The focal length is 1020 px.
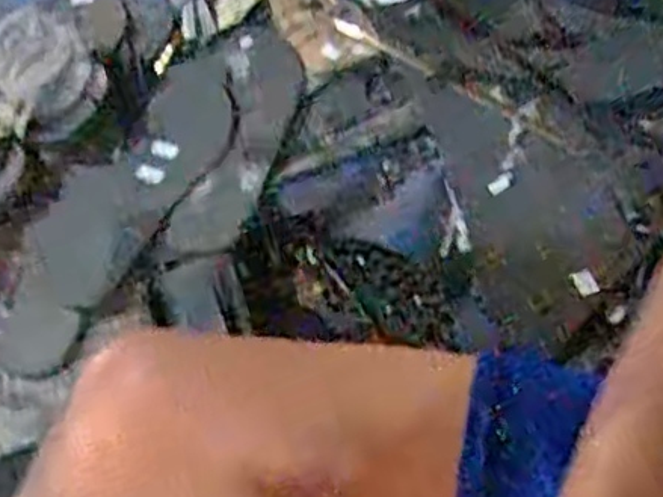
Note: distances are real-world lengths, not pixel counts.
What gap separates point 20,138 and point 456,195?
0.390 meters

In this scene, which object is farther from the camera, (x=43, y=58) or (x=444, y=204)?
(x=43, y=58)

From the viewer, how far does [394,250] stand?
78.0 cm

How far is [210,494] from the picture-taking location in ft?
1.753

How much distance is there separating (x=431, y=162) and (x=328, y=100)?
0.119 metres

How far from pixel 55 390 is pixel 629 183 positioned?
1.520 feet

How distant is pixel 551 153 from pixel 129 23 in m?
0.428

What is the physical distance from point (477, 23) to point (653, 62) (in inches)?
6.17

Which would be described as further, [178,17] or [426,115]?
[178,17]

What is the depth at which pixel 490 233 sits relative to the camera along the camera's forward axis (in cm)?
77.0

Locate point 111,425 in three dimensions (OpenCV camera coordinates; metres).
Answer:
(-0.112, 0.090, 0.520)

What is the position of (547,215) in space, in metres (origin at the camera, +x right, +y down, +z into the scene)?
(0.165, -0.025, 0.771)

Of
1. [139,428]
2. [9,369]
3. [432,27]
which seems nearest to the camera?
[139,428]

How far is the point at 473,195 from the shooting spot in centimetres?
79.4

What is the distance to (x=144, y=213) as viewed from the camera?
2.775ft

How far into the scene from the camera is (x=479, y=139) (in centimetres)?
82.3

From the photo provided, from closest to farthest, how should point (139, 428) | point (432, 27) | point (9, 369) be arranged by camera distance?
point (139, 428) < point (9, 369) < point (432, 27)

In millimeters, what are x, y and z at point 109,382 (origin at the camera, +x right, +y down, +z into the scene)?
(-114, 69, 525)

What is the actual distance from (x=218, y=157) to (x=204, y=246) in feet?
0.294

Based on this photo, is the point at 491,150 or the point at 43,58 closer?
the point at 491,150

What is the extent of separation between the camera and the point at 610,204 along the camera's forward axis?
0.756 m

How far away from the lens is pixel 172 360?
532 mm

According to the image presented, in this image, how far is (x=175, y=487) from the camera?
52.9 centimetres
